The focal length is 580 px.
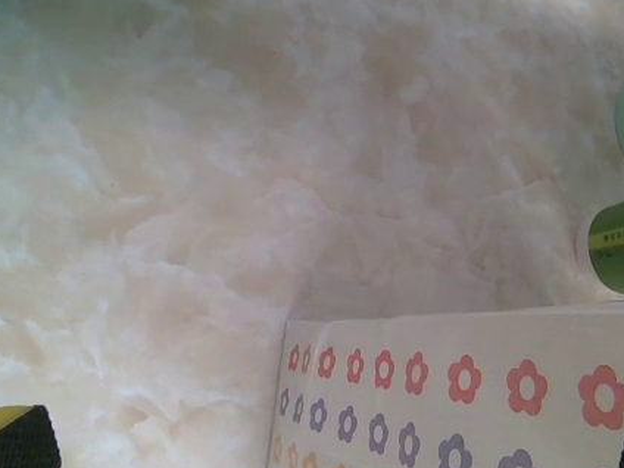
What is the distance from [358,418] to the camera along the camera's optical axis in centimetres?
22.1

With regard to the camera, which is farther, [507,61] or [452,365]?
[507,61]

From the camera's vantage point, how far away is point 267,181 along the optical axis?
1.100 feet

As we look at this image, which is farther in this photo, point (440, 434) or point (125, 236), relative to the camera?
point (125, 236)

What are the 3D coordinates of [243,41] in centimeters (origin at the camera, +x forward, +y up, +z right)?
(34.4, 11.4, -4.0)

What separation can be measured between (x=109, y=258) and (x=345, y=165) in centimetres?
14.7

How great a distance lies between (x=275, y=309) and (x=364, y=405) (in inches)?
4.56

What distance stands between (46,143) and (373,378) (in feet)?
0.660

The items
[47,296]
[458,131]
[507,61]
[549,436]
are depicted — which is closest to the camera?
[549,436]

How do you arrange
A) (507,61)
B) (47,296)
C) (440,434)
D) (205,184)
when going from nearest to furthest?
(440,434), (47,296), (205,184), (507,61)

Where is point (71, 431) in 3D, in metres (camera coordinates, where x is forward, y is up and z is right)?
(0.277, -0.093, -0.113)

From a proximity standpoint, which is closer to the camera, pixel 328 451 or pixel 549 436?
pixel 549 436

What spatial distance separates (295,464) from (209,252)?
118mm

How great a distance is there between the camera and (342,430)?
0.230m

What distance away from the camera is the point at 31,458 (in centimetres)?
9.1

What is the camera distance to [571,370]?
132 mm

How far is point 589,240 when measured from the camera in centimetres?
40.3

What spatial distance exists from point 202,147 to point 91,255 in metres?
0.082

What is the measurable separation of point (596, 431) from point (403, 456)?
76mm

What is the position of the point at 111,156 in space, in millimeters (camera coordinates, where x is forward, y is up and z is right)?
(305, 40, -105)

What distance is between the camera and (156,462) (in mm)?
288

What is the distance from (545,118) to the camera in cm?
42.6

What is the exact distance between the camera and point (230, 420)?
30.5 centimetres
